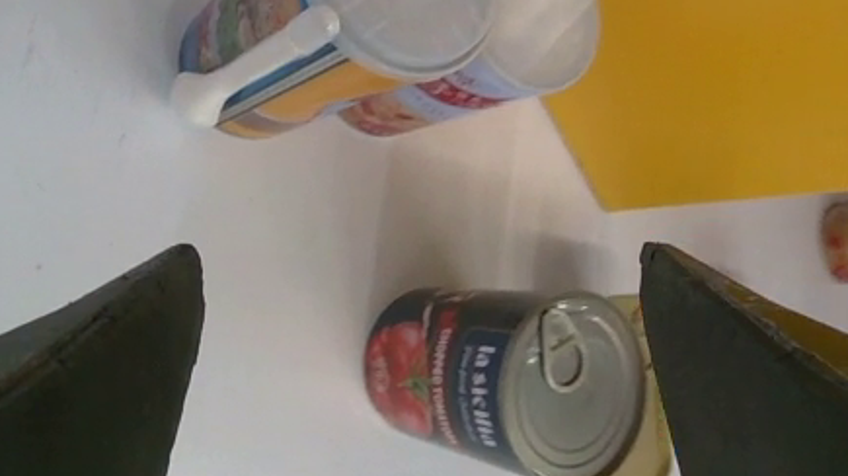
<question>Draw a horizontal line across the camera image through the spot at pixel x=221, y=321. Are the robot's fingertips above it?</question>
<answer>Yes.</answer>
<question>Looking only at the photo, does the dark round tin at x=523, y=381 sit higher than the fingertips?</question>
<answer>No.</answer>
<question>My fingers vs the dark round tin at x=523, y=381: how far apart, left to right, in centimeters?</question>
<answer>Roughly 3.6 centimeters right.</answer>
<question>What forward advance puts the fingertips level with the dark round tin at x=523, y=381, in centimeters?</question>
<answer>Looks like 3.7 centimeters.</answer>
